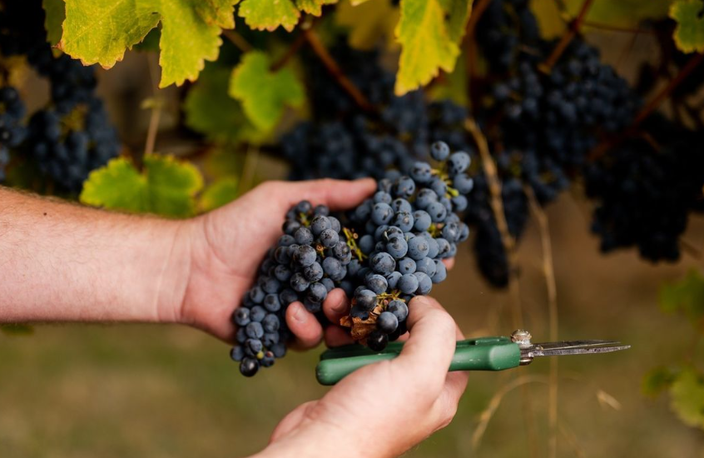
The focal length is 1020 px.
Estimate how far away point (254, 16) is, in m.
0.629
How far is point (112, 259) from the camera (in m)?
0.717
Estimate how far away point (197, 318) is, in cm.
71.4
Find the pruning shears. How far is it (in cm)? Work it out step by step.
Position in the image: (463, 355)
Opposite edges: (318, 365), (627, 345)
Apparent size = √((627 - 318)² + (365 - 345)²) = 310 px
Real size ≈ 17.9 cm
Distance = focal length × real size / apparent size = 1020 × 17.9 / 310 = 58.9 cm
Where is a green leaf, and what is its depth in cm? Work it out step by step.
Position in the image: (145, 186)
Opposite edges: (83, 186), (202, 186)
Apparent size = 202 - 83 = 119 px
Real size ≈ 9.2 cm
Distance = focal length × real size / apparent size = 1020 × 9.2 / 119 = 78.9 cm
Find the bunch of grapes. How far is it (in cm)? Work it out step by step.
Position in the image: (359, 259)
Opposite edges: (230, 352), (472, 181)
Apparent size = √((472 - 230)² + (352 - 181)²) = 296 px
Real size ≈ 18.2 cm
Distance = focal length × real size / apparent size = 1020 × 18.2 / 296 = 62.7 cm
